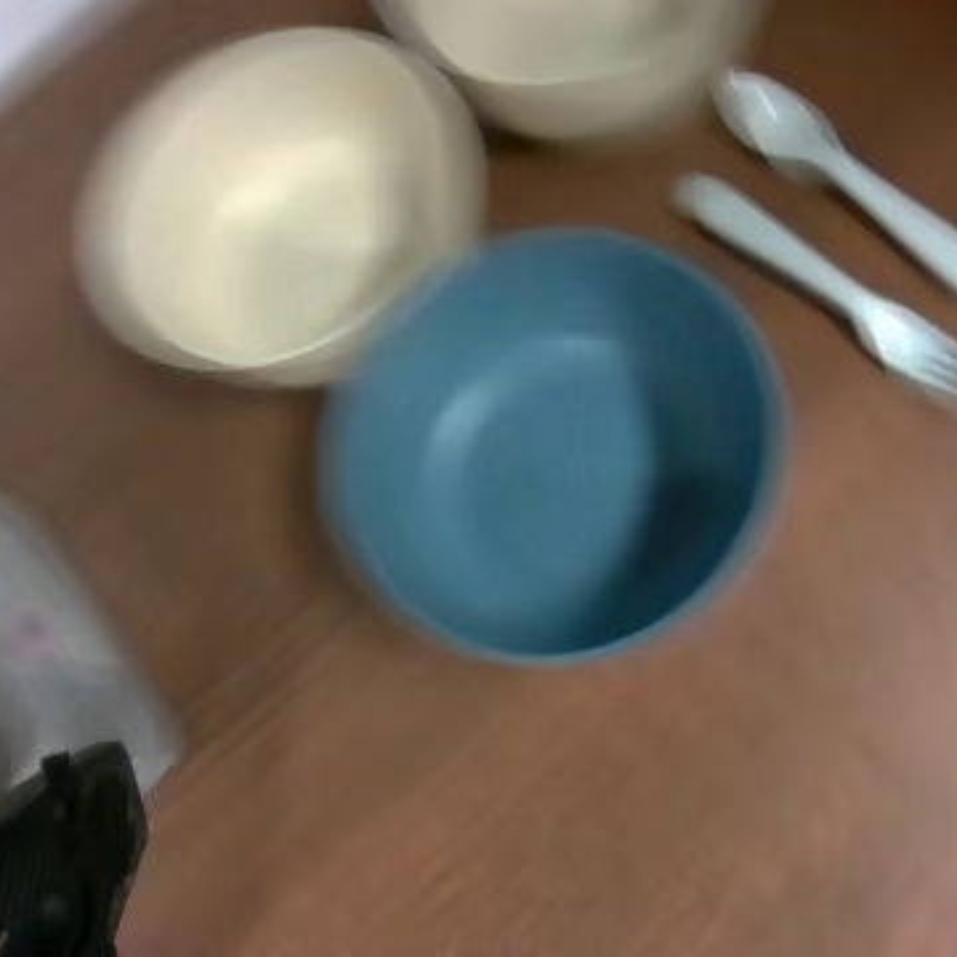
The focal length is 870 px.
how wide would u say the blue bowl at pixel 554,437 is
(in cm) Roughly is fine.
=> Around 17 cm
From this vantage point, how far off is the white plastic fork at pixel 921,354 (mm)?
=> Around 357 mm
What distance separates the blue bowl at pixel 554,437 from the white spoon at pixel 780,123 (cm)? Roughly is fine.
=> Around 18 cm
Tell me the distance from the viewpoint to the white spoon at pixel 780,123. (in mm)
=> Around 390 mm
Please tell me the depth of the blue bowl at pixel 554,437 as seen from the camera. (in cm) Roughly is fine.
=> Around 37 cm
